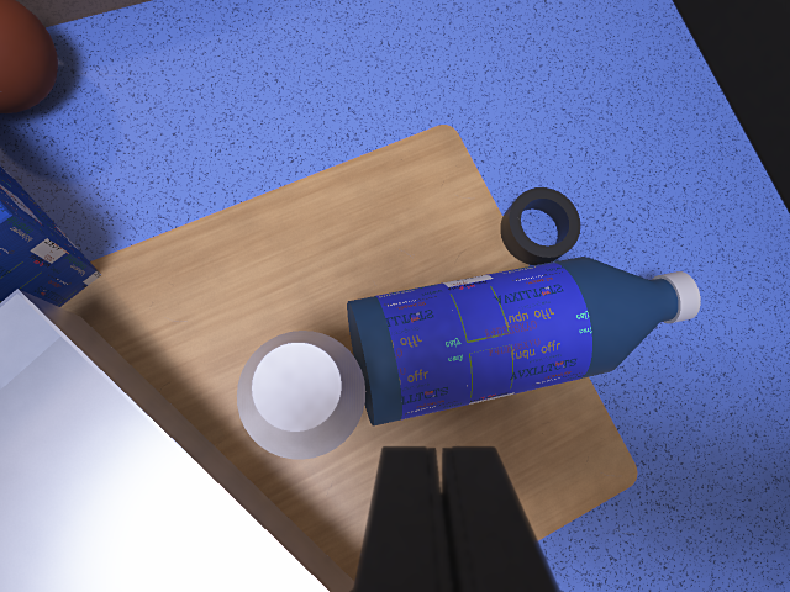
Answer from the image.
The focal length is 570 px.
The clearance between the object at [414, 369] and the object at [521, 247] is 10 mm.
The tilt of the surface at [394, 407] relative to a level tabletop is 54°.
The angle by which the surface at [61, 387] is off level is 0°.
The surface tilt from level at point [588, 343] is 30°.
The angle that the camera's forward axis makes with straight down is 15°.
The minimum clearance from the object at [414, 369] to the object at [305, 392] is 5 mm.
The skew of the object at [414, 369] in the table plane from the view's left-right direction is 13°.
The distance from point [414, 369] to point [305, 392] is 98 mm.
